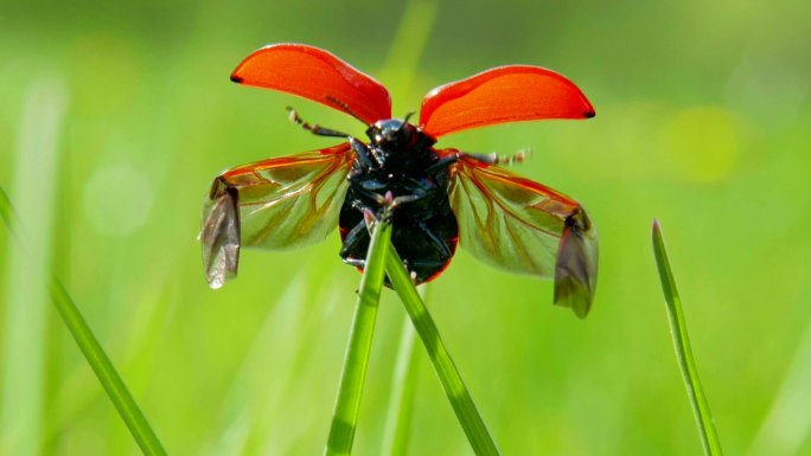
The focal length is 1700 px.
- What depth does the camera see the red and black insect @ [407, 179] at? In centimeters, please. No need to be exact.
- Roughly 9 centimeters from the viewpoint.
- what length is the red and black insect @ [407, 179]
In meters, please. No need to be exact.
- Somewhere around 0.02 meters.
